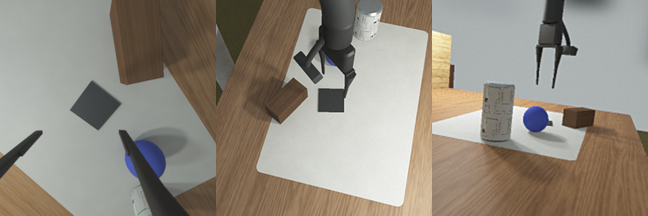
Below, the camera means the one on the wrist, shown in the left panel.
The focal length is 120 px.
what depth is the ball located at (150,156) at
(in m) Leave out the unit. 0.186
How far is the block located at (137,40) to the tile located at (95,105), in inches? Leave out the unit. 4.7
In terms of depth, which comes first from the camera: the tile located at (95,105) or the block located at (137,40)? block
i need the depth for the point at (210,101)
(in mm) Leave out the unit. 231
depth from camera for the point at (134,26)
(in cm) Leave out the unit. 14.0
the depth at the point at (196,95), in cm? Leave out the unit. 22.6
